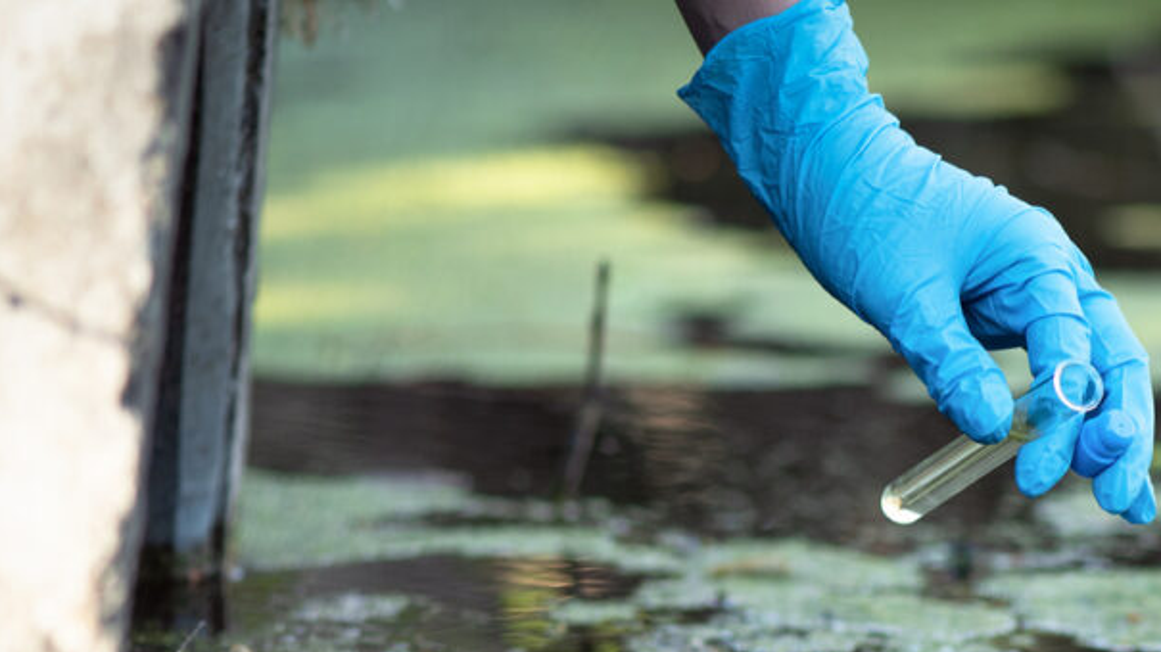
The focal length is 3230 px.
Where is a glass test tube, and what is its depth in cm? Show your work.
Pixel: (981, 459)
Opposite edges: (883, 512), (1098, 372)
Size in the image = √((1098 − 883)² + (512 − 372)²) = 257 px
Actual size ≈ 9.6 cm
Distance from the camera = focal length × actual size / size in the image = 3230 × 9.6 / 257 = 120.7 cm
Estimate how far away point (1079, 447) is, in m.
1.221
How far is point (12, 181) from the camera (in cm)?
96.2
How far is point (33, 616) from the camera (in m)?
0.951
